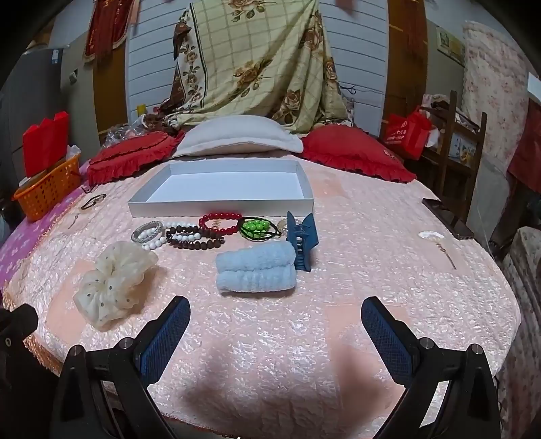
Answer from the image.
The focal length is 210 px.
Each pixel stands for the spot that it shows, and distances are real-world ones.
d(the spot at (440, 306), the spot at (318, 325)):
17 cm
d(the spot at (350, 362), the spot at (396, 305)):
9 cm
d(the spot at (244, 114), the spot at (348, 381)):
105 cm
the spot at (350, 362) z distance from camera:
16 cm
larger camera distance the spot at (244, 114) or the spot at (348, 381):
The spot at (244, 114)
far object the spot at (440, 306) vs the spot at (109, 284):
The spot at (440, 306)
the spot at (396, 305) observed depth:
20 cm
the spot at (318, 325) range from camera:
19 cm
